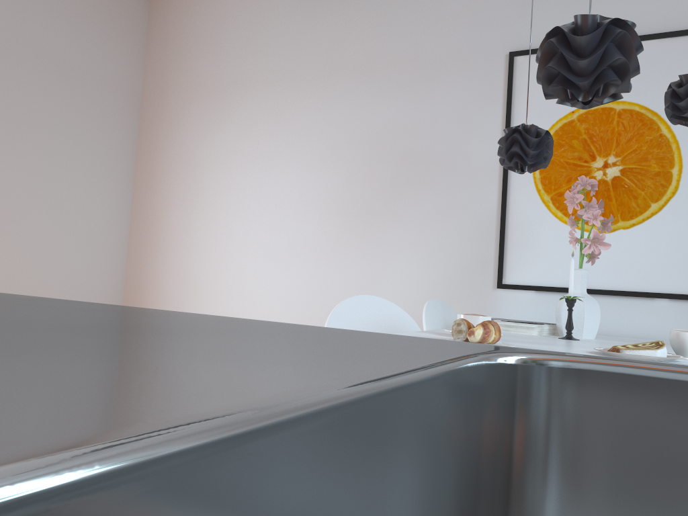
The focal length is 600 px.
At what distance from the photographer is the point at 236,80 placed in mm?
3396

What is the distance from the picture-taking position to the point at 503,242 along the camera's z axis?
102 inches

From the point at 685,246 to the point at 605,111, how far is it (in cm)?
62

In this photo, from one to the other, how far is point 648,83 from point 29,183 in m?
2.94

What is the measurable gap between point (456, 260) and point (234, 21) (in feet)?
6.30

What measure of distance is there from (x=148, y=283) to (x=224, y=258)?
58 cm

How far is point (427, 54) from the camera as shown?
2.85 metres

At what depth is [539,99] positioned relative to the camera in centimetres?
257

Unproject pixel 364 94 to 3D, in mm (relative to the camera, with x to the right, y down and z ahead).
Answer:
(193, -790, 2996)

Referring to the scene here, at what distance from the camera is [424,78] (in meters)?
2.85

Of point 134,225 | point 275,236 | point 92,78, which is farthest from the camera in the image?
point 134,225

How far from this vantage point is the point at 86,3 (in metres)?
3.37

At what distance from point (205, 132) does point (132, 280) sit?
3.33 feet

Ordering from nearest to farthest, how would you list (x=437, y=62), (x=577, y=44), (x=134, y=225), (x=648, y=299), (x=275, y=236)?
(x=577, y=44)
(x=648, y=299)
(x=437, y=62)
(x=275, y=236)
(x=134, y=225)

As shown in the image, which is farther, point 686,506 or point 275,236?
point 275,236

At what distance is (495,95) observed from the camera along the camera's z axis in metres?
2.68

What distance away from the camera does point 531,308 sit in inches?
99.4

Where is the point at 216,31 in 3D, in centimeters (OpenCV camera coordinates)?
(-64, -129, 350)

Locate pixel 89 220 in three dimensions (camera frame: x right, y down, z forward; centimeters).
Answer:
(-137, -18, 343)

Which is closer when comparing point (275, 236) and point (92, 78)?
point (275, 236)

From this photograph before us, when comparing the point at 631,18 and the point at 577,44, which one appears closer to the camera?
the point at 577,44

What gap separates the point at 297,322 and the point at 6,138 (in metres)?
1.73

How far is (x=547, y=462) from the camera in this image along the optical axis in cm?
22
